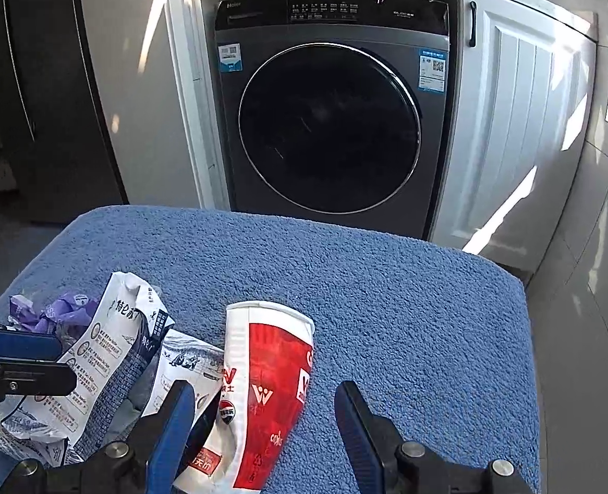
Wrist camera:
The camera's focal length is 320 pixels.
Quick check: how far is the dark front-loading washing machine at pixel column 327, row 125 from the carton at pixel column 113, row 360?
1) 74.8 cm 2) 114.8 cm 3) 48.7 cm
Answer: 1
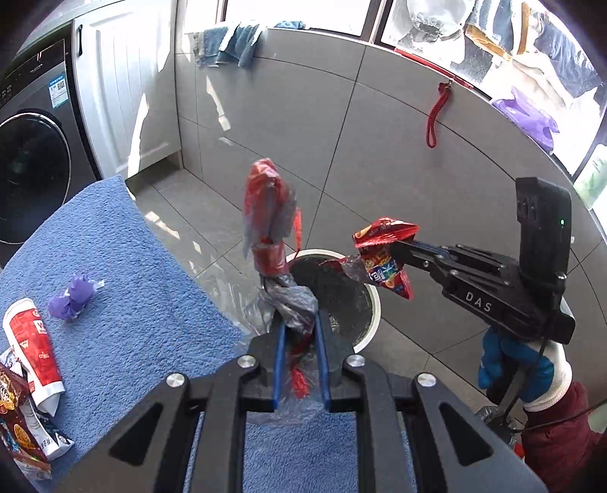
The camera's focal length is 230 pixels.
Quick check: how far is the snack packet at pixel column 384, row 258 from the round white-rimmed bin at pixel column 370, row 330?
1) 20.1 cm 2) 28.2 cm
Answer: 2
